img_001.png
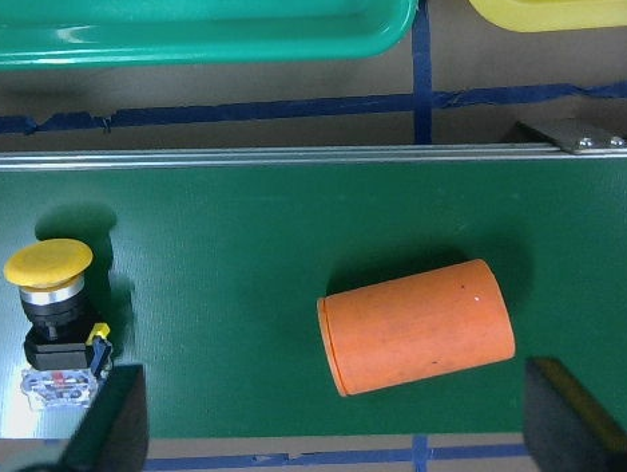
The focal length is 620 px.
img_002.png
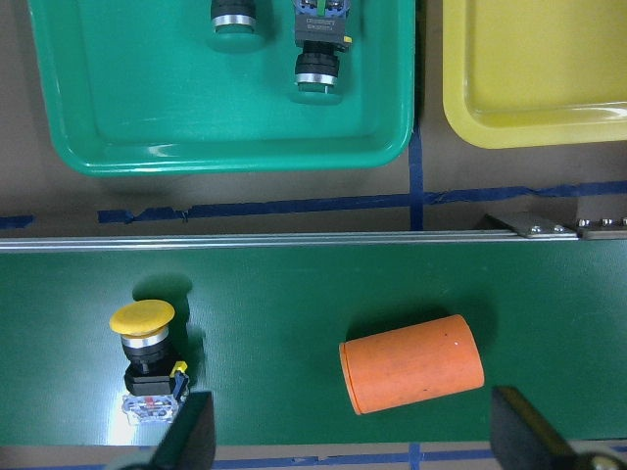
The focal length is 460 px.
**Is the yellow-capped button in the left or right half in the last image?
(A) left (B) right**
(A)

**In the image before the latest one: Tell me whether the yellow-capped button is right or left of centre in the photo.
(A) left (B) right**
(A)

